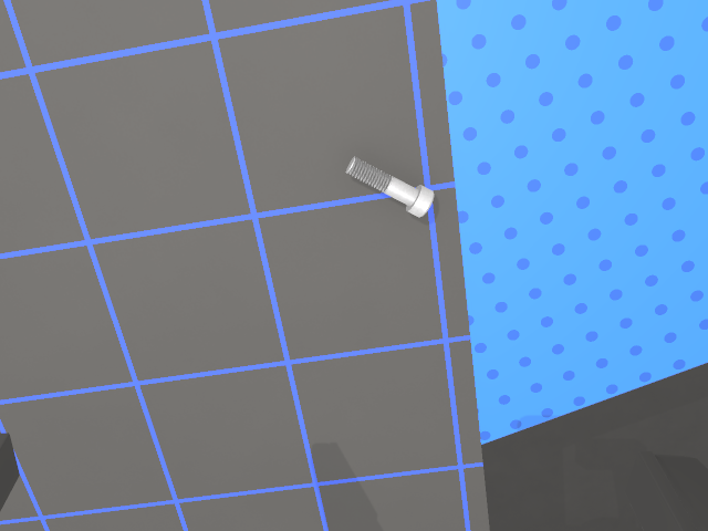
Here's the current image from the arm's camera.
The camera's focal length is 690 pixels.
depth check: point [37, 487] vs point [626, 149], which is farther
point [37, 487]
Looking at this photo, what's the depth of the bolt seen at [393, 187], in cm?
21.2
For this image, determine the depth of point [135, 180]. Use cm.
21.7
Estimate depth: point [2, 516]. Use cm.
27.3
